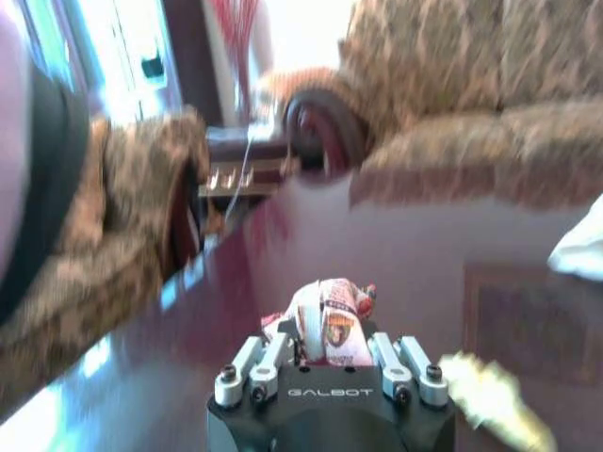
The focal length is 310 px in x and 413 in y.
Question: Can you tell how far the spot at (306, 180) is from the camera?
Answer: Approx. 80.3 centimeters

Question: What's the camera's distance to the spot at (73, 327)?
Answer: Approx. 66.1 centimeters

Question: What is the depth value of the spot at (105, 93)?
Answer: Approx. 240.5 centimeters

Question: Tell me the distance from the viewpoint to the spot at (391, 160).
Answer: Approx. 112.0 centimeters

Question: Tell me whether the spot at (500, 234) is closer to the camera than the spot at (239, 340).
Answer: No

